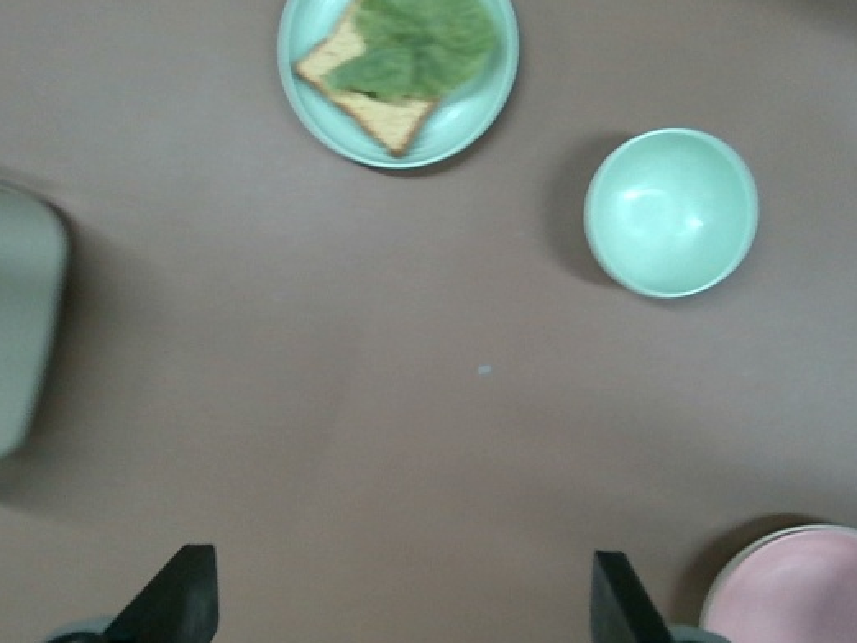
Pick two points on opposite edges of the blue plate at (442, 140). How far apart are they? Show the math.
Real size ≈ 20.6 cm
Opposite edges: (278, 56), (517, 56)
Size in the image = 517 - 278 = 239 px
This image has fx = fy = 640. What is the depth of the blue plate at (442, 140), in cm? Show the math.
Distance from the camera = focal length * real size / size in the image = 640 * 20.6 / 239 = 55.2 cm
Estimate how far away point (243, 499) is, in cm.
59.6
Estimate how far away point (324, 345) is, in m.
0.582
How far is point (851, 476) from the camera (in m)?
0.580
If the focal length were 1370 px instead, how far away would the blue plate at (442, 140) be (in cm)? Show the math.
Distance from the camera = focal length * real size / size in the image = 1370 * 20.6 / 239 = 118.1 cm
